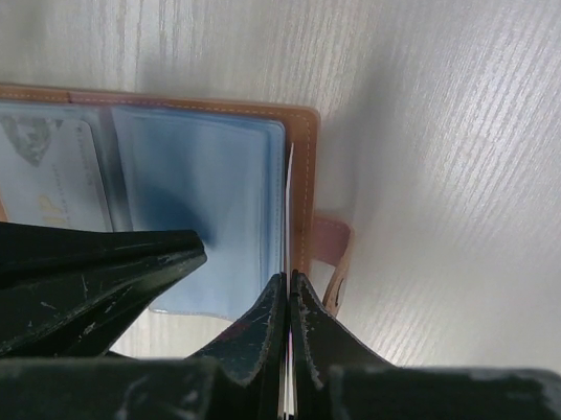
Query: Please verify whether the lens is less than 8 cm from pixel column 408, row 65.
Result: No
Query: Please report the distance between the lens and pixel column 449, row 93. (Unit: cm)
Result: Maybe 13.3 cm.
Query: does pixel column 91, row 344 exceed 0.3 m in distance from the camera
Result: No
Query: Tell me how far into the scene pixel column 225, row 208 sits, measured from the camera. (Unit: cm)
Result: Around 16.8 cm.
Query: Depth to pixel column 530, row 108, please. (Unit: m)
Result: It's 0.128 m away.
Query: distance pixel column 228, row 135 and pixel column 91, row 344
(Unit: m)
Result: Approximately 0.095 m.
